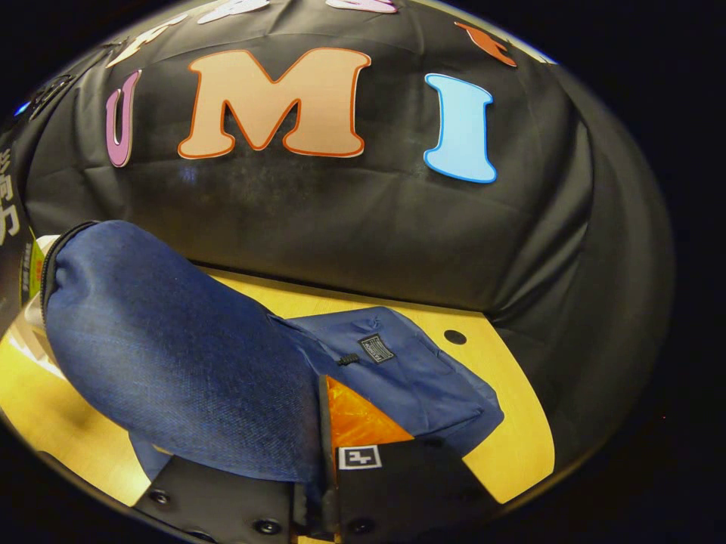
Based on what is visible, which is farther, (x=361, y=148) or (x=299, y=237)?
(x=299, y=237)

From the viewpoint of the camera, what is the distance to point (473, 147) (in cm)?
43.3

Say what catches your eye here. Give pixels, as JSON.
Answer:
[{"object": "table", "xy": [512, 453]}]

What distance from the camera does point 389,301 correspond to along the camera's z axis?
1.995 feet

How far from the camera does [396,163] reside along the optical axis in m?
0.443

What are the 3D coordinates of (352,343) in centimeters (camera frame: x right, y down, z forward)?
(-0.9, 9.2, 26.7)

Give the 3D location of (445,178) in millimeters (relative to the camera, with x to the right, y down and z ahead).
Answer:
(184, -222, 466)

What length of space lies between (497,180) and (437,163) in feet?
0.539

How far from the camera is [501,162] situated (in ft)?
1.482

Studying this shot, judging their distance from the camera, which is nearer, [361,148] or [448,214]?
[361,148]

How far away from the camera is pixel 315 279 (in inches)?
21.69

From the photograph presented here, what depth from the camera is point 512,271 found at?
0.589m

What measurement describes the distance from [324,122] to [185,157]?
1.018 feet

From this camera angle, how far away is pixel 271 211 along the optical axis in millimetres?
463

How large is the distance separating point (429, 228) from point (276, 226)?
329mm

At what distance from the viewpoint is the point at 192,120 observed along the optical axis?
324 mm

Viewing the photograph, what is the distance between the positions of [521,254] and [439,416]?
22.38 inches

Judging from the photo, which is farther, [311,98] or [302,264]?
[302,264]
